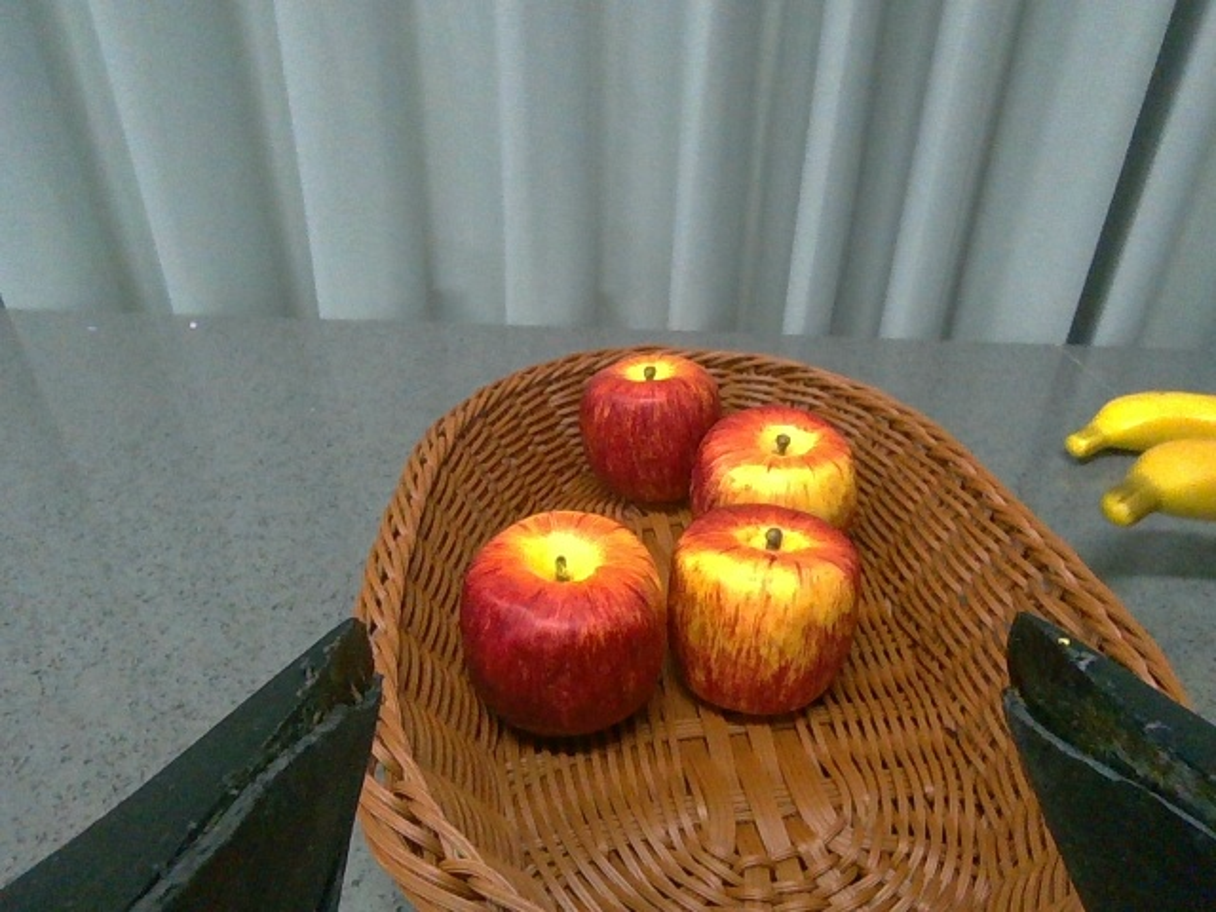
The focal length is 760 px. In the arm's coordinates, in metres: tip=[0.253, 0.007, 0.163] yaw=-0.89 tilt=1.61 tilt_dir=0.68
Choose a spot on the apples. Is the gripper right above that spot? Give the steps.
Apples: at (764, 605)
Where the gripper would land: below the picture
Offset right in the picture: about 0.043 m
Offset up in the picture: about 0.113 m
Picture right, in the arm's axes = (cos(yaw), sin(yaw)) = (cos(-0.89), sin(-0.89)) = (0.629, -0.777)
Picture up, in the arm's axes = (-sin(yaw), cos(yaw)) = (0.777, 0.629)
Move = offset right * picture right + offset up * picture up = 0.043 * (0.629, -0.777) + 0.113 * (0.777, 0.629) = (0.115, 0.038) m
Goal = tip + move = (0.253, 0.007) + (0.115, 0.038) = (0.368, 0.045) m
Length of the move = sqrt(0.115^2 + 0.038^2) = 0.121 m
Lined up (within 0.02 m)? 0.121 >= 0.02, so no
